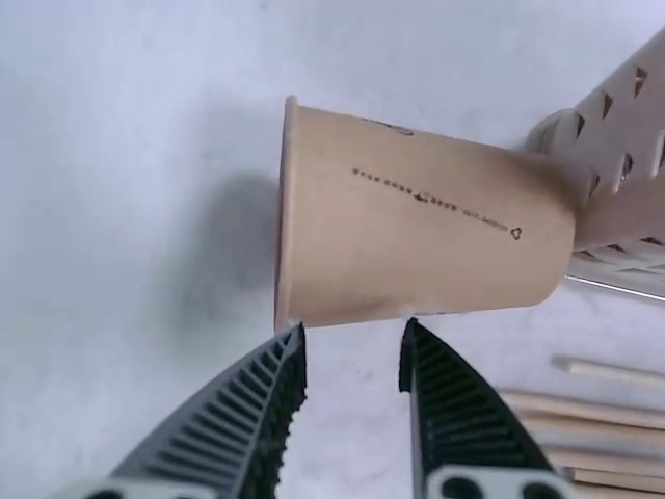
[request] The spot at (461,415) vs the spot at (58,303): is the first one nearer the camera? (Y/N)
[reply] Y
[request] Checking: how far is the spot at (381,222) from my camera right now?
[reply] 12.4 centimeters
[request] Is the spot at (266,128) more than 9 centimeters from where the picture was taken? (Y/N)
[reply] Y
